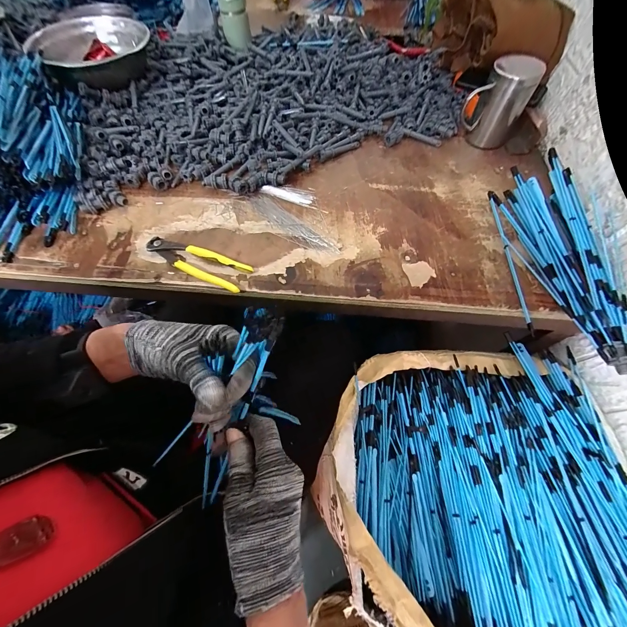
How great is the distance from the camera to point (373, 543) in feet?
1.008

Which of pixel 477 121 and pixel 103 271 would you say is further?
pixel 477 121

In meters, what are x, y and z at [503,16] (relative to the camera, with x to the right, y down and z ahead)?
(0.333, -0.521, 0.481)

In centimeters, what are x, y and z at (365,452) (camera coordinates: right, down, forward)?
(7.5, 19.9, 39.4)

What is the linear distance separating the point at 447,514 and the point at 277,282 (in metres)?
0.376

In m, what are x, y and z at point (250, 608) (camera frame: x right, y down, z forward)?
(-0.045, 0.211, 0.196)

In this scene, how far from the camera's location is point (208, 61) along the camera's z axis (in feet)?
2.092

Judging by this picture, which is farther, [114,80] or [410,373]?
[114,80]

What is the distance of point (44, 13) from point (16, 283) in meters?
0.918

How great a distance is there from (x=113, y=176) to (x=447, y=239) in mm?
583

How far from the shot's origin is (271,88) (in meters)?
0.618

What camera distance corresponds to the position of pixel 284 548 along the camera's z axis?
21.6 cm

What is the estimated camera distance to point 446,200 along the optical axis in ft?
1.598

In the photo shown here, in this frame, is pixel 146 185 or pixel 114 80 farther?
pixel 114 80

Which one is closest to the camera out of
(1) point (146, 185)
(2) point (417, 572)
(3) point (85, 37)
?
(2) point (417, 572)

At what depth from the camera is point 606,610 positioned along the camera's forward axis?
27.7cm

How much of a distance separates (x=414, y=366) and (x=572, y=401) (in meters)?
0.209

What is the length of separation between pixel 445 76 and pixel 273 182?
0.498m

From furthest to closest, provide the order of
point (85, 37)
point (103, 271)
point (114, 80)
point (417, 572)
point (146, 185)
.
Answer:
point (85, 37), point (114, 80), point (146, 185), point (103, 271), point (417, 572)

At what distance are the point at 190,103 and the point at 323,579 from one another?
1.322 m

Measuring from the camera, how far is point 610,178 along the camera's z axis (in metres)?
0.412

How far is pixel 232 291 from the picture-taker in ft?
1.282

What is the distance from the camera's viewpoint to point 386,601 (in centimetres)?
28.5
